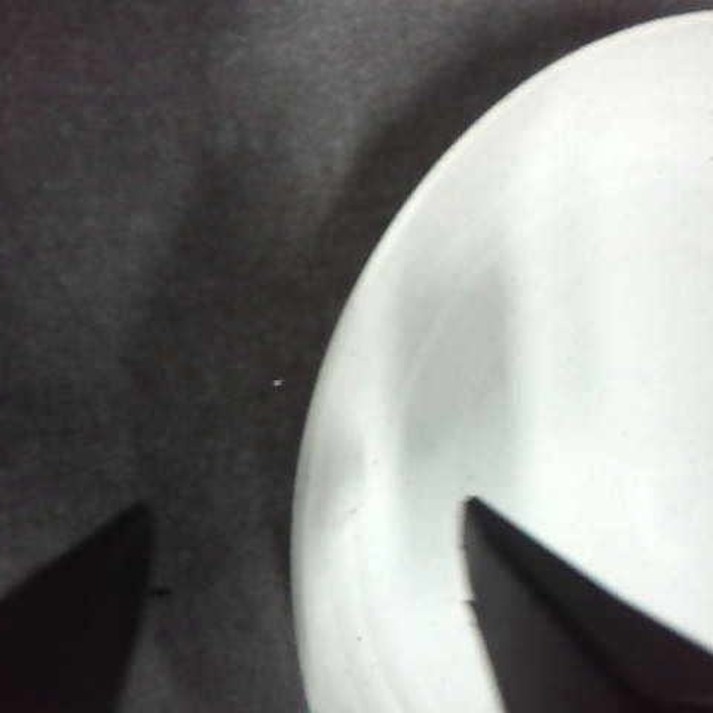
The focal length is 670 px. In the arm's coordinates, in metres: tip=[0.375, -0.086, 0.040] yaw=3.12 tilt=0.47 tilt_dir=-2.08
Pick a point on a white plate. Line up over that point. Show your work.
White plate: at (550, 352)
Spot straight below the gripper: (313, 519)
Gap right in the picture ≈ 0.056 m
Gap up in the picture ≈ 0.031 m
Picture right, in the arm's axes = (cos(yaw), sin(yaw)) = (cos(3.12), sin(3.12)) = (-1.000, 0.022)
Picture up, in the arm's axes = (-sin(yaw), cos(yaw)) = (-0.022, -1.000)
Move = gap right · picture right + gap up · picture up = 0.056 · (-1.000, 0.022) + 0.031 · (-0.022, -1.000) = (-0.057, -0.030) m
Target = tip + move = (0.375, -0.086) + (-0.057, -0.030) = (0.318, -0.116) m
Distance to move = √((-0.057)² + (-0.030)²) = 0.064 m
Already lined up (within 0.02 m)? 0.064 ≥ 0.02, so no
